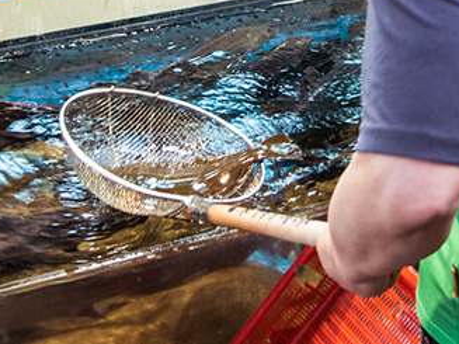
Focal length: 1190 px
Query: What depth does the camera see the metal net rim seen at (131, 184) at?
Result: 1.465 meters
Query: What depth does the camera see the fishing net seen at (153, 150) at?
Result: 1.631 meters
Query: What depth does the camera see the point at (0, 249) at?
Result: 1.575 meters
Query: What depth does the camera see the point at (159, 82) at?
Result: 1.874 meters
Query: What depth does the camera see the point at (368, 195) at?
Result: 0.966 meters
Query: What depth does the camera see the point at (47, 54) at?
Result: 2.012 meters
